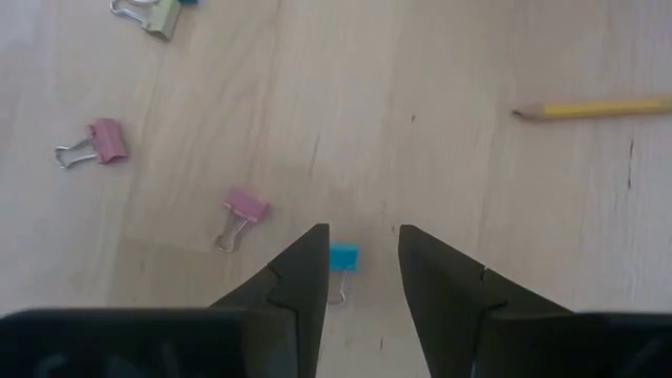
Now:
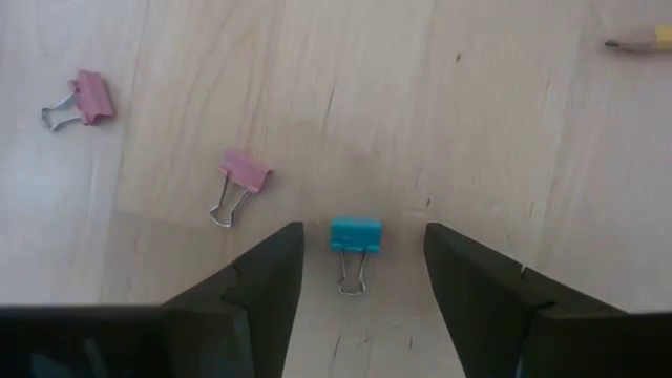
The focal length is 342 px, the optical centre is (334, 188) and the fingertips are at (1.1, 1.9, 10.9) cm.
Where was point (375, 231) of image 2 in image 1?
[351, 252]
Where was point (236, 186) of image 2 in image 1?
[237, 217]
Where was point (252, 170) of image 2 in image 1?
[252, 204]
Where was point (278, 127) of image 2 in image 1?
[273, 168]
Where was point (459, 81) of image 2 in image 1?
[413, 136]
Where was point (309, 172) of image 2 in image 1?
[298, 206]
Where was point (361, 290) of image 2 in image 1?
[342, 301]
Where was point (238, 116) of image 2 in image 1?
[239, 159]
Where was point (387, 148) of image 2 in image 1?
[361, 186]
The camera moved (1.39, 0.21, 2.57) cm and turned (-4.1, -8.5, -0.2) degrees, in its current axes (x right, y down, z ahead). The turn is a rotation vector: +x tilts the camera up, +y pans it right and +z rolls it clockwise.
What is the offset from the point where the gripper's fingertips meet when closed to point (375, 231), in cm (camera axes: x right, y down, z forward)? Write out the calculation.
Match in image 1: (351, 252)
Lens distortion: small
Without the rotation = (351, 252) rotated by (4.1, 8.5, 0.2) degrees = (402, 228)
Shift in x = 402 − 375 = 27 px
Pixels from centre = 402 − 334 = 68 px
Depth = (focal length × move right − pixels from centre × move ahead) ÷ shift = (342 × 1.39 − 68 × 2.57) ÷ 27 = (475.38 − 174.76) ÷ 27 = 300.62 ÷ 27 = 11.1 cm
Right of the camera = (x − centre x) × depth ÷ focal length = (375 − 334) × 11.1 ÷ 342 = 1.3 cm
Down from the camera = (y − centre y) × depth ÷ focal length = (231 − 188) × 11.1 ÷ 342 = 1.4 cm
Offset = (right, down, depth) − fingertips = (1.3, 1.4, 11.1) − (1.1, 1.9, 10.9) = (0.2, -0.5, 0.2) cm
Between the fingers? yes
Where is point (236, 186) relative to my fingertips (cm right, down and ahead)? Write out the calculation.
Match in image 1: (237, 217)
Lens distortion: small
Without the rotation = (237, 217) rotated by (4.1, 8.5, 0.2) degrees = (290, 192)
Shift in x = 290 − 236 = 54 px
Pixels from centre = 290 − 334 = -44 px
Depth = (focal length × move right − pixels from centre × move ahead) ÷ shift = (342 × 1.39 − (-44) × 2.57) ÷ 54 = (475.38 − (-113.08)) ÷ 54 = 588.46 ÷ 54 = 10.9 cm
Right of the camera = (x − centre x) × depth ÷ focal length = (236 − 334) × 10.9 ÷ 342 = -3.1 cm
Down from the camera = (y − centre y) × depth ÷ focal length = (186 − 188) × 10.9 ÷ 342 = -0.1 cm
Offset = (right, down, depth) − fingertips = (-3.1, -0.1, 10.9) − (1.1, 1.9, 10.9) = (-4.2, -2.0, 0.0) cm
Between the fingers? no
